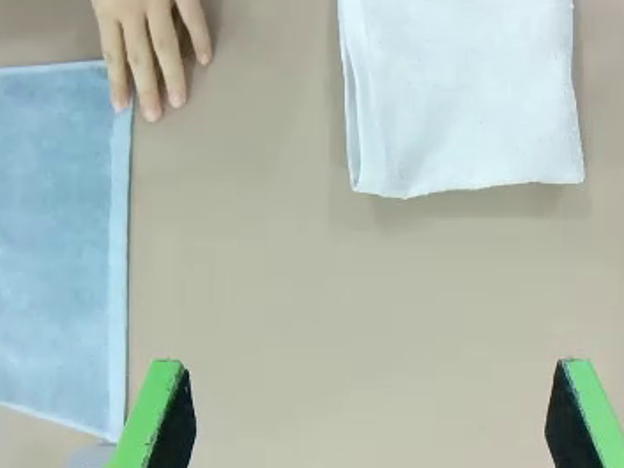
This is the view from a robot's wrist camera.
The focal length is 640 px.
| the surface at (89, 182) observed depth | 0.550 m |
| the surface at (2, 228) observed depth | 0.581 m |
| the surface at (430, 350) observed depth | 0.477 m |
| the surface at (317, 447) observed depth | 0.505 m |
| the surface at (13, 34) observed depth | 0.571 m |
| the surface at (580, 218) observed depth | 0.443 m |
